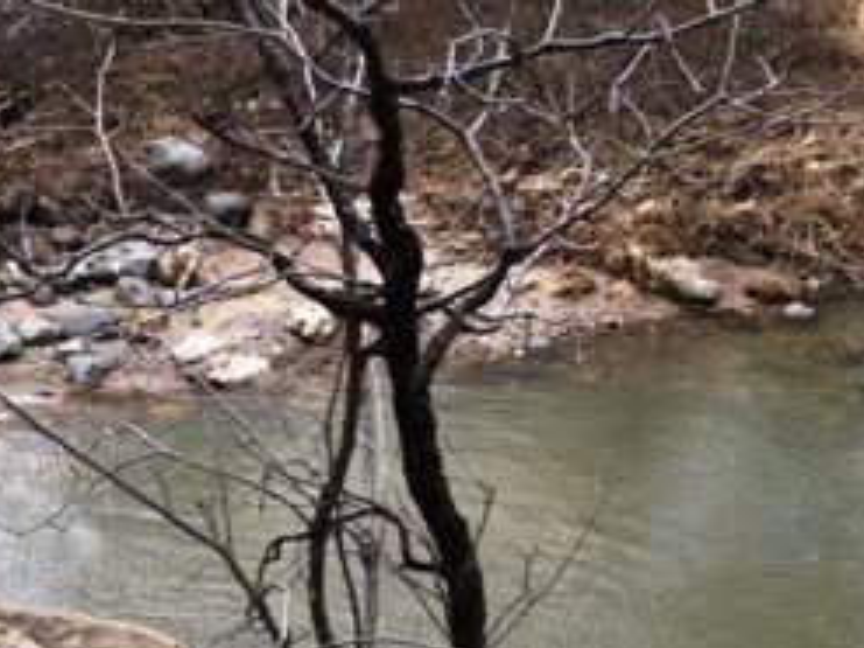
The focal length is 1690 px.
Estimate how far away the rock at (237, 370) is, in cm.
864.1
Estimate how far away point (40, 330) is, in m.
8.836
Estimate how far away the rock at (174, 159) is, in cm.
1030.5
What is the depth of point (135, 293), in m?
9.090
